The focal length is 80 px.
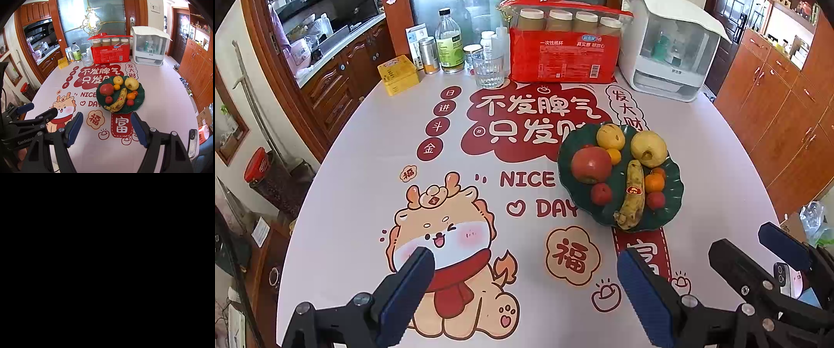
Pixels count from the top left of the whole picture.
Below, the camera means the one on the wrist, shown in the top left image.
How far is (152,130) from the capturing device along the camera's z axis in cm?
7.4

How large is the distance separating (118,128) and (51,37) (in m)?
2.64

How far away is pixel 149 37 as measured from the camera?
41.1 cm

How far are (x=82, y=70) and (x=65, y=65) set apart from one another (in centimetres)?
24.0

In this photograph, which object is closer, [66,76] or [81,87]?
[81,87]

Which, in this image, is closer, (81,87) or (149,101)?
(149,101)

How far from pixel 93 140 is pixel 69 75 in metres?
0.51

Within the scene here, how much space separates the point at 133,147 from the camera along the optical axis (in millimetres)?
241

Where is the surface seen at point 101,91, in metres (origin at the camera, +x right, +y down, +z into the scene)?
(-0.027, -0.003, 0.380)

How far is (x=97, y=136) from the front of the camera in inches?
11.34

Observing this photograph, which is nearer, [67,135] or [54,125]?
[67,135]

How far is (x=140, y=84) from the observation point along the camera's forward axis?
0.40 metres

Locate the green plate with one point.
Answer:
(141, 98)

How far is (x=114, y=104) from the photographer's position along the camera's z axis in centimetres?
32.3

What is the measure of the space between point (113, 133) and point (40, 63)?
1.60 metres

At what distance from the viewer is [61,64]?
649 millimetres

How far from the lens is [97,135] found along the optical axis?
0.29 meters

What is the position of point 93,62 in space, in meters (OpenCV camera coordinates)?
(-0.114, -0.250, 0.649)
